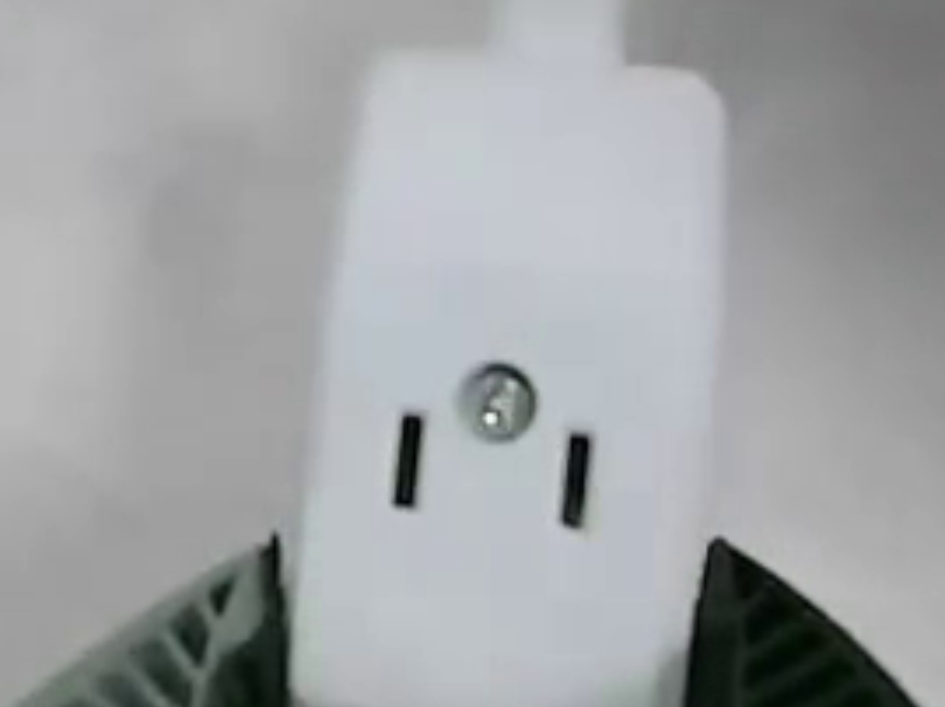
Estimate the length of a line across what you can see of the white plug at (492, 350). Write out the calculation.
Real size ≈ 2.7 cm
Edges: (327, 332), (713, 376)
Size in the image = √((713 − 327)² + (376 − 332)²) = 388 px
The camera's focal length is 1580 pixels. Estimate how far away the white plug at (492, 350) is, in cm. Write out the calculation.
Depth = focal length × real size / size in the image = 1580 × 2.7 / 388 = 11.0 cm
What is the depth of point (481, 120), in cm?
10.9
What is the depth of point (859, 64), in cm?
15.7
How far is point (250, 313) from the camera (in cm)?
17.0
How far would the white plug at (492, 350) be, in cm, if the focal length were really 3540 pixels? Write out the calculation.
Depth = focal length × real size / size in the image = 3540 × 2.7 / 388 = 24.6 cm
